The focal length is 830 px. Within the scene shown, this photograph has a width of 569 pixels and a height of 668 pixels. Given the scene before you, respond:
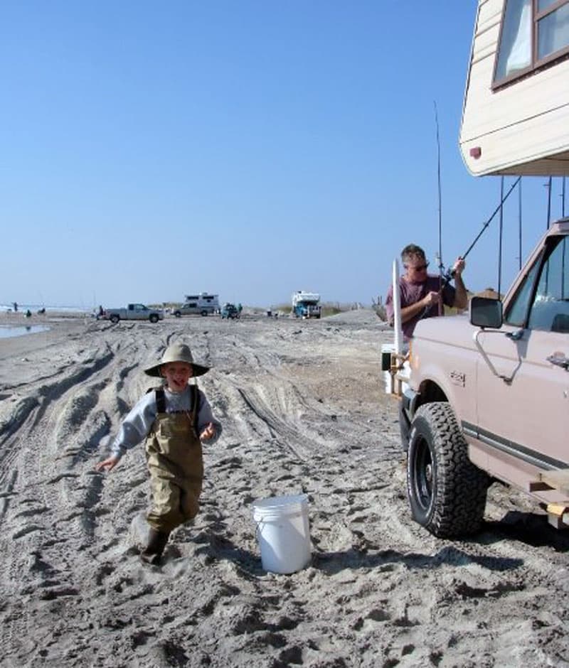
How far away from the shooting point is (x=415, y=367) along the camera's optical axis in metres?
6.51

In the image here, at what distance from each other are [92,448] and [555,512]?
23.7 ft

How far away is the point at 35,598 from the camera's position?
4859 millimetres

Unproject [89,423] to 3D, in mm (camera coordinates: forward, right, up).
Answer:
(12000, -2821, -1300)

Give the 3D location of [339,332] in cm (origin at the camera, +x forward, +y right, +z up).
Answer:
(3559, 236, 5)

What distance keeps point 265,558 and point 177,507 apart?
2.17ft

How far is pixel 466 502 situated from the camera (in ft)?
18.1

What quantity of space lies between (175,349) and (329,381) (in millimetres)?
10949

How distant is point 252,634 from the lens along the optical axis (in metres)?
4.09

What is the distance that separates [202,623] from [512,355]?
2.22 m

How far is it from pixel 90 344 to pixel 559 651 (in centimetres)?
3035

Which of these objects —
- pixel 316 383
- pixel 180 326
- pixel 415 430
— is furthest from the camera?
pixel 180 326

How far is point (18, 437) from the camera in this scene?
1100cm

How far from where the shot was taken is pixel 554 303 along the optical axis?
15.3ft

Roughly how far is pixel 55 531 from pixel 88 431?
4981 mm

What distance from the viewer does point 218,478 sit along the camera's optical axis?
26.3 ft

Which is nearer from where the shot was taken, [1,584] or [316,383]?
[1,584]

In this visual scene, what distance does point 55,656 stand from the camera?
3990 mm

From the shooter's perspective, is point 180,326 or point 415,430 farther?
point 180,326

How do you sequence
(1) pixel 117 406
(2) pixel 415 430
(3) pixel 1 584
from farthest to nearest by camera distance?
(1) pixel 117 406 > (2) pixel 415 430 > (3) pixel 1 584

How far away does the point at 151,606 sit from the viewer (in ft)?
15.3

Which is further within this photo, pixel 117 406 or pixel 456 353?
pixel 117 406

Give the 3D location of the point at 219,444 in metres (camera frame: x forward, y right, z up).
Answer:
(10.00, -0.78, -1.33)
